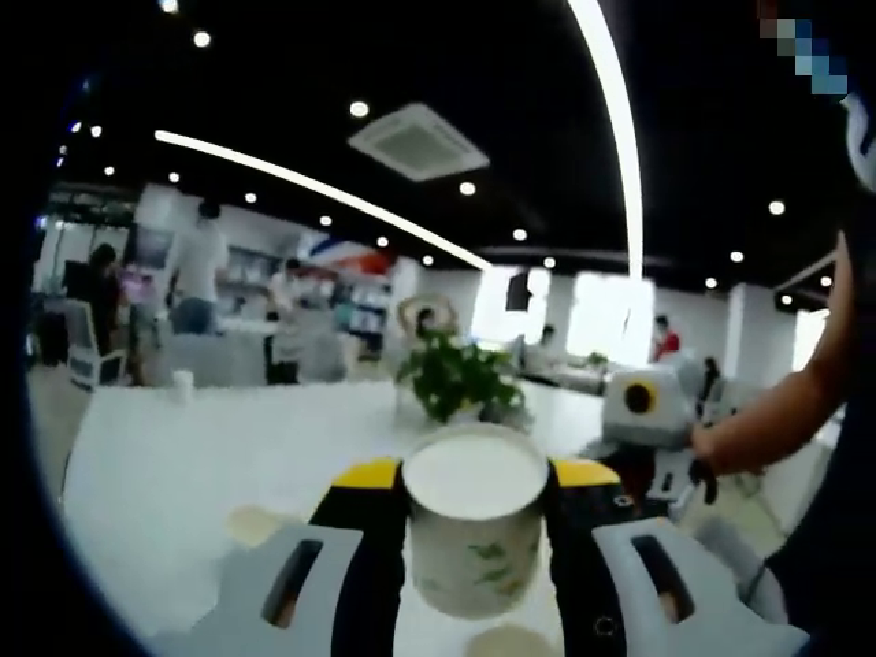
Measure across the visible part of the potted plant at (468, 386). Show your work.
Real size: about 38.9 cm
Opposite edges: (402, 362), (522, 406)
Size in pixels = sqrt((522 - 402)^2 + (406 - 362)^2) = 128 px
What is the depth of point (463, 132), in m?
1.754
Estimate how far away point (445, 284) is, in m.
6.615
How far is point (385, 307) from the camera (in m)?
6.007
